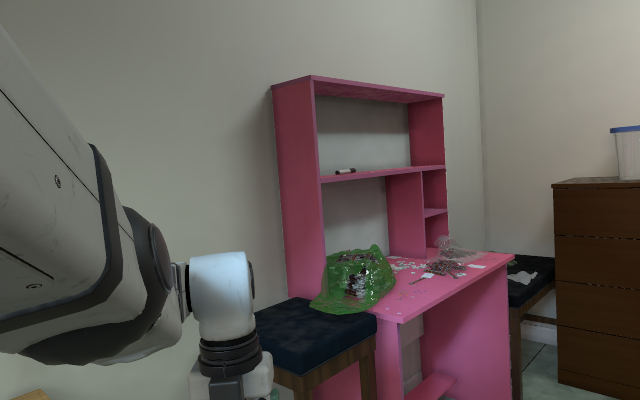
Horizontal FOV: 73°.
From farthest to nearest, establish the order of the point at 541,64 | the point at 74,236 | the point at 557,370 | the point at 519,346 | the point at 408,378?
the point at 541,64, the point at 557,370, the point at 408,378, the point at 519,346, the point at 74,236

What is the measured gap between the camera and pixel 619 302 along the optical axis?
1.98 meters

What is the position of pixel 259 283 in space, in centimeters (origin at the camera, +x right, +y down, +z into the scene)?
(-20.7, 28.5, 147.2)

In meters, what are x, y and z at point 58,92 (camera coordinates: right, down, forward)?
(-0.622, -0.256, 1.026)

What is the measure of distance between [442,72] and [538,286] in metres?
1.24

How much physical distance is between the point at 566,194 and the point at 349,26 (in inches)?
51.39

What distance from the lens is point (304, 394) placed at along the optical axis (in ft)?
3.53

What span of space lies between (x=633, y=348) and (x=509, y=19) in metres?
1.91

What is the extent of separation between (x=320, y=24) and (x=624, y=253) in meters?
1.68

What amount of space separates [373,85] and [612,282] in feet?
4.79

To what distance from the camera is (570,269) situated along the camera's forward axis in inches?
82.94

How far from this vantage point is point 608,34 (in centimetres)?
228.4

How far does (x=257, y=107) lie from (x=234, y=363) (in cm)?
113.1

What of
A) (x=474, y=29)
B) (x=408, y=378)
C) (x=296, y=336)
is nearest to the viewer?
(x=296, y=336)

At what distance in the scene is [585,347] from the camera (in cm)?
209.9

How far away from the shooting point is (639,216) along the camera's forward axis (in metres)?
1.90

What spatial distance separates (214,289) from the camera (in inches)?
17.12

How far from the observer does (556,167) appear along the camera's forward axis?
2.52 meters

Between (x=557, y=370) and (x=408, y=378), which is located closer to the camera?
(x=408, y=378)

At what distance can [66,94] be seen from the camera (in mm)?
1038

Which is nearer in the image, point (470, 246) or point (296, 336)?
point (296, 336)

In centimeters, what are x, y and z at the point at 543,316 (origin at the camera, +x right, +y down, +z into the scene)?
(134.3, 70.0, 259.0)

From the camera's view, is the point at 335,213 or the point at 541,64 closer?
the point at 335,213
